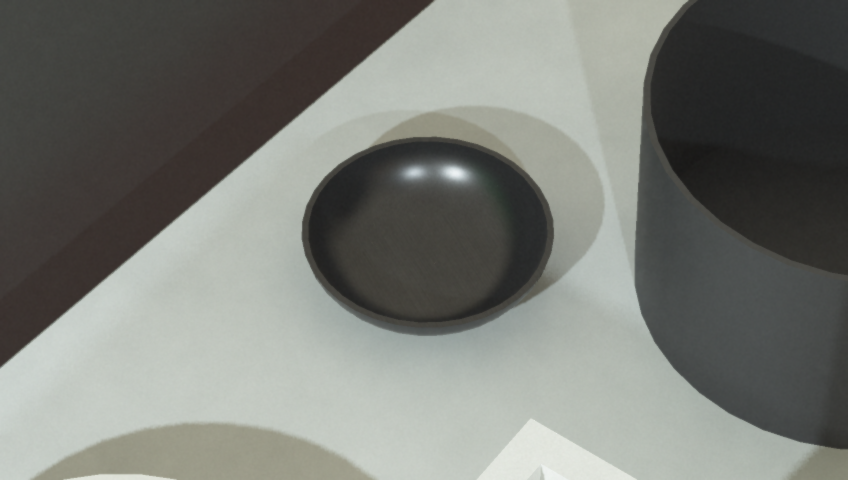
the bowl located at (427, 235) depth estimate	47.3 inches
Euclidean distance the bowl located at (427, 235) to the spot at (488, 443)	4.7 inches
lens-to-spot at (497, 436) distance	44.6 inches
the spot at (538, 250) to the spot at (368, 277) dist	3.1 inches
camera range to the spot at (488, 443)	44.5 inches
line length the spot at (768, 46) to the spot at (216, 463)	12.6 inches
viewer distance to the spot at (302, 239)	46.0 inches
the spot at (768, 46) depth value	47.3 inches
